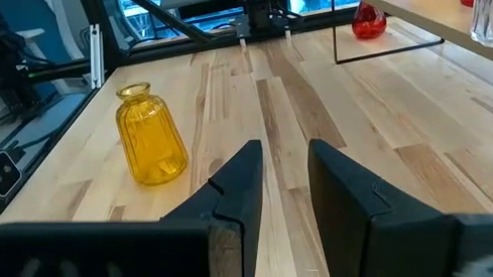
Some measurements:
Which way do you tap the yellow vase @ (x=152, y=143), left or right in this view, to close the gap between it and the red vase @ (x=367, y=25)?
right
A person stands opposite the camera, facing it. Is 'reach right from the yellow vase @ (x=152, y=143)' the right advice for getting the red vase @ (x=367, y=25)?
no
With scissors working down from the picture's top, which of the red vase @ (x=367, y=25) or the yellow vase @ (x=152, y=143) do they reach first?
the red vase
If the red vase @ (x=367, y=25) were moved to exactly where the yellow vase @ (x=152, y=143) is, would it look smaller in the photo?
no
